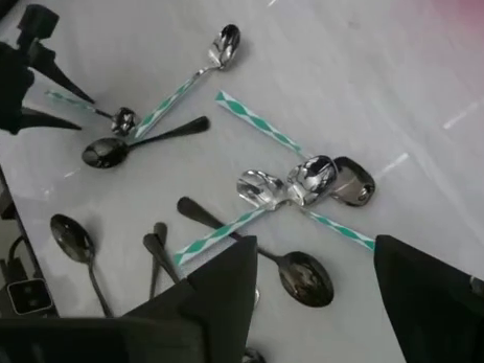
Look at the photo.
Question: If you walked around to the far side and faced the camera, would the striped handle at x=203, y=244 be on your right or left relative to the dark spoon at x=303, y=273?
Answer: Right

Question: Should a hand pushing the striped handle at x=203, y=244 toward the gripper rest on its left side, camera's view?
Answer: Yes

